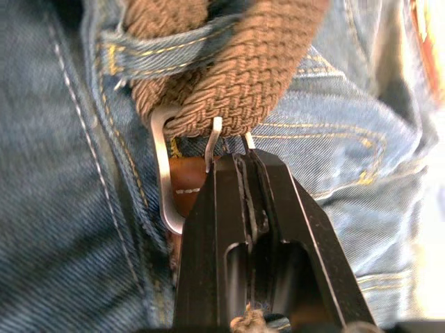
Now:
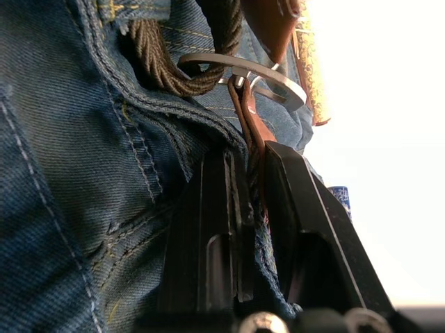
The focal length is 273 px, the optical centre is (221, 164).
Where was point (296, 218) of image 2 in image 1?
on the gripper
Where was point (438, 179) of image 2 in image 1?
out of view
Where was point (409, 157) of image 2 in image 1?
out of view
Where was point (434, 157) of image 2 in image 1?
out of view
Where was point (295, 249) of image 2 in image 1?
on the gripper
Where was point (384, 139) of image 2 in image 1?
out of view
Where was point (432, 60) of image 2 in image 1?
out of view
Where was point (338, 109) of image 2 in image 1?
out of view
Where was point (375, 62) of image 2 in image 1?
out of view
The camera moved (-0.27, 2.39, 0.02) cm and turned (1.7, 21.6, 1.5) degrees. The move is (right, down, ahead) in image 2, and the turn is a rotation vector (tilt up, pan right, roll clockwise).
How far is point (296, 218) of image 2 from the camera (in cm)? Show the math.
Same point in image 1: it moves with the camera, so can't triangulate
Depth by eye: about 6.2 cm
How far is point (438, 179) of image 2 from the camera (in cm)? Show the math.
Same point in image 1: out of view, so can't triangulate
Depth by eye: about 51.9 cm
